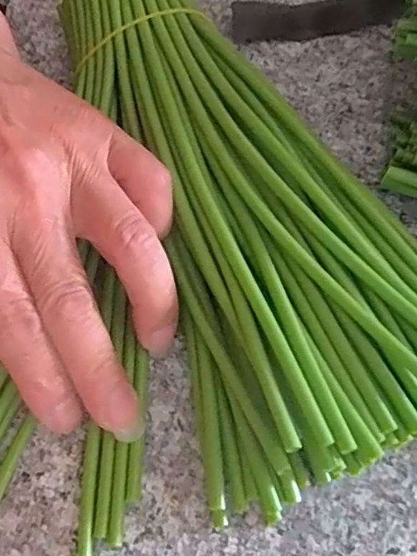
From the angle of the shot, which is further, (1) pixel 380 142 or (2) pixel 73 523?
(1) pixel 380 142

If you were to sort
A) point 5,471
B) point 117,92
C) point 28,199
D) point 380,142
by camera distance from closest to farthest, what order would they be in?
point 28,199 → point 5,471 → point 117,92 → point 380,142

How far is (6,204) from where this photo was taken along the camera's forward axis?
0.579 feet

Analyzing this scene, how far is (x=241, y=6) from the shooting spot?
0.301 metres

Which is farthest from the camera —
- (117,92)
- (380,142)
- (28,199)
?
(380,142)

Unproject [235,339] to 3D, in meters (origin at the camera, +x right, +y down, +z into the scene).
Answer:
(0.010, 0.022, 0.195)

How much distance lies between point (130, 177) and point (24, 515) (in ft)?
0.429

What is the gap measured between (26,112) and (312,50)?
17.4 cm

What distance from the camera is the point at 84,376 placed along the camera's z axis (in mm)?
194

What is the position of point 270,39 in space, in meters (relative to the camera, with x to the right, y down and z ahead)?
(0.034, -0.131, 0.303)

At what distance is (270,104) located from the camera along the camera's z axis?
0.749 feet

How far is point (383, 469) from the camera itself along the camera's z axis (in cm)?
20.0

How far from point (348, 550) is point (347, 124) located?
0.194 meters

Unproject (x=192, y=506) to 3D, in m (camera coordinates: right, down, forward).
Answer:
(-0.006, 0.083, 0.196)

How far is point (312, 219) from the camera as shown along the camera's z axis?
0.674 ft

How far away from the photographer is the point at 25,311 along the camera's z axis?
0.185 m

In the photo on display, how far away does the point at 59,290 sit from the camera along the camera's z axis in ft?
0.615

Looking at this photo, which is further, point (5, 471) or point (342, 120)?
point (342, 120)

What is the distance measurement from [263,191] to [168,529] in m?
0.130

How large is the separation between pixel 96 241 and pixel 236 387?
0.238 ft

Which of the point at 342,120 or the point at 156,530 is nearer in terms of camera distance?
the point at 156,530

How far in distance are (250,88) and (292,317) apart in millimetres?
103

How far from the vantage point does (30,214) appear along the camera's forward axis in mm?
180
